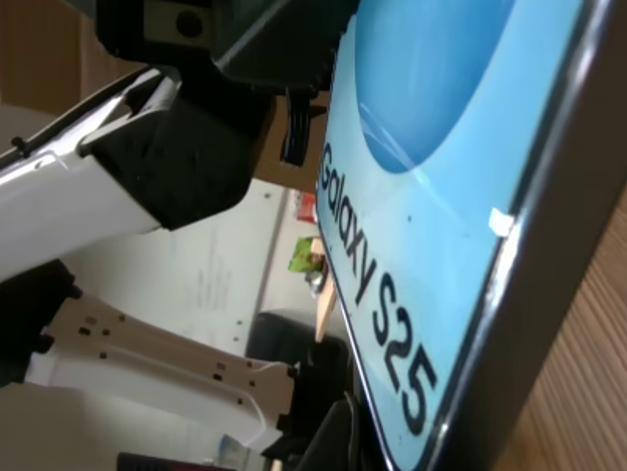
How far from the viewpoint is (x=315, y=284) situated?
2613 millimetres

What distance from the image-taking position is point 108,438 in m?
3.016

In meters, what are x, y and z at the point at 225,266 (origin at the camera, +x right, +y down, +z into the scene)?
(-0.443, 0.164, 2.723)

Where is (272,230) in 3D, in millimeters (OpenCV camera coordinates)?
(-197, -23, 2661)

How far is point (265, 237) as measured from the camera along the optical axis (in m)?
2.670

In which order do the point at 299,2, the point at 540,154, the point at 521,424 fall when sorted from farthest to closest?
the point at 521,424
the point at 299,2
the point at 540,154

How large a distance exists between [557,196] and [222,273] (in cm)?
275.2

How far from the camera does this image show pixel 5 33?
2.849 ft

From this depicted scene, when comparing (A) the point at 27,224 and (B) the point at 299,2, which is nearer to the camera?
(B) the point at 299,2

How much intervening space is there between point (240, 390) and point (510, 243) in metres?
0.411

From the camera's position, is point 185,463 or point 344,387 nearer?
point 344,387

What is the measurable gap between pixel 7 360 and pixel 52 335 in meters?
0.030

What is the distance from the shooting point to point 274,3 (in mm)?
81

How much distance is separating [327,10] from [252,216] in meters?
2.571

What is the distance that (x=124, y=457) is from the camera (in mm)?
1557

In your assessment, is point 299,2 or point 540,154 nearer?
point 540,154

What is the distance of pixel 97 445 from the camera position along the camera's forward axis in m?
3.030

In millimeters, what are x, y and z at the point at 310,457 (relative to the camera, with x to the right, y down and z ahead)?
(0, 30, 70)

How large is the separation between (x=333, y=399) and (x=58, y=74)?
0.758 meters

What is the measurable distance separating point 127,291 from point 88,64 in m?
2.007

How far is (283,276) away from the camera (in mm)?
2746

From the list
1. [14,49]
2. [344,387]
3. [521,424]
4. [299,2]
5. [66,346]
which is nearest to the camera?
[299,2]

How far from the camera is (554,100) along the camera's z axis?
0.032 meters
